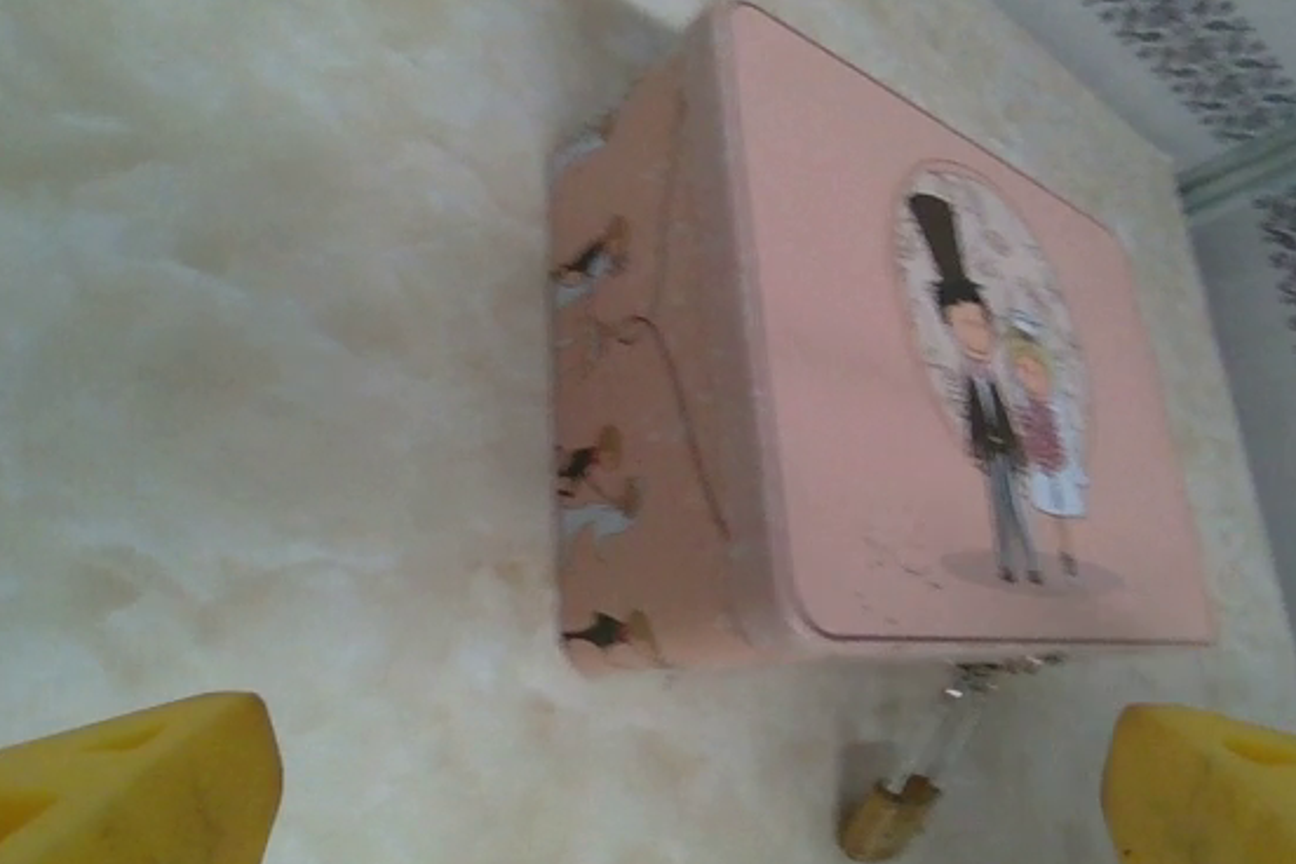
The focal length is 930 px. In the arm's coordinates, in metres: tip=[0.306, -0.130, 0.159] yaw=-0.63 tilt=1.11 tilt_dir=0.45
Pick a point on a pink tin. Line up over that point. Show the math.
Pink tin: pixel (858, 402)
Spot straight below the gripper: (208, 796)
Error right in the picture ≈ 0.106 m
Error up in the picture ≈ 0.094 m
Picture right, in the arm's axes = (cos(yaw), sin(yaw)) = (cos(-0.63), sin(-0.63)) = (0.808, -0.589)
Picture up, in the arm's axes = (-sin(yaw), cos(yaw)) = (0.589, 0.808)
Move = error right × picture right + error up × picture up = 0.106 × (0.808, -0.589) + 0.094 × (0.589, 0.808) = (0.141, 0.014) m
New position = tip + move = (0.306, -0.130) + (0.141, 0.014) = (0.447, -0.116) m
Length of the move = √(0.141² + 0.014²) = 0.142 m
Lined up already (within 0.02 m)? 0.142 ≥ 0.02, so no
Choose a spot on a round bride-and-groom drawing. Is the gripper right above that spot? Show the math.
Round bride-and-groom drawing: pixel (994, 332)
Spot straight below the gripper: (208, 796)
Error right in the picture ≈ 0.178 m
Error up in the picture ≈ 0.142 m
Picture right, in the arm's axes = (cos(yaw), sin(yaw)) = (cos(-0.63), sin(-0.63)) = (0.808, -0.589)
Picture up, in the arm's axes = (-sin(yaw), cos(yaw)) = (0.589, 0.808)
Move = error right × picture right + error up × picture up = 0.178 × (0.808, -0.589) + 0.142 × (0.589, 0.808) = (0.227, 0.010) m
New position = tip + move = (0.306, -0.130) + (0.227, 0.010) = (0.533, -0.120) m
Length of the move = √(0.227² + 0.010²) = 0.227 m
Lined up (within 0.02 m)? 0.227 ≥ 0.02, so no
